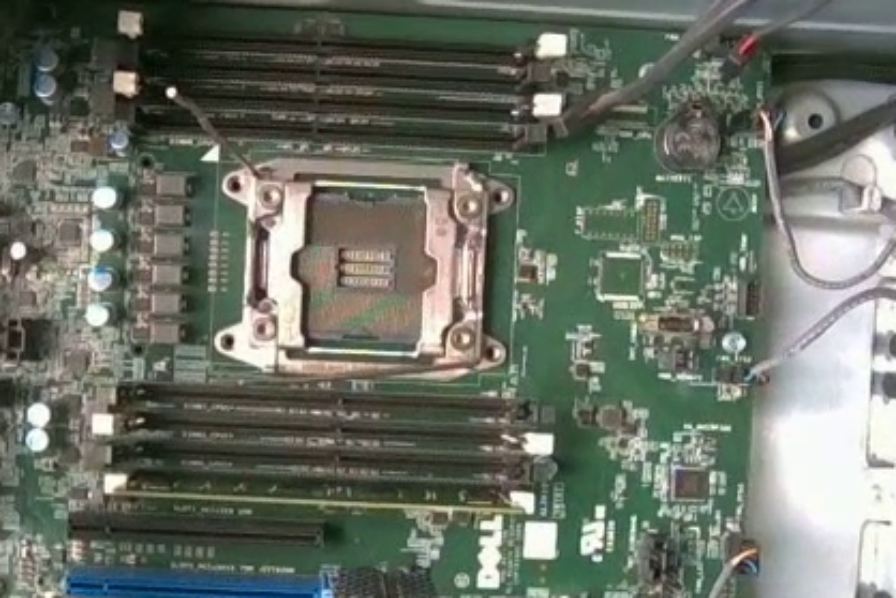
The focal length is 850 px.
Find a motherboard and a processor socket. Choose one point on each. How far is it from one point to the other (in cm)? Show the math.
Motherboard: at (318, 314), depth ~ 30.1 cm
Processor socket: at (367, 251), depth ~ 30.1 cm
Offset in the image plane ~ 2.8 cm
Depth offset = 30.1 - 30.1 = 0.0 cm
Straight-line distance = sqrt(offset in the image plane**2 + depth offset**2) = sqrt(2.8**2 + 0.0**2) = 2.8 cm
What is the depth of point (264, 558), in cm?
30.6
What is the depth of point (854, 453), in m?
0.32
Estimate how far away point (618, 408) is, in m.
0.31
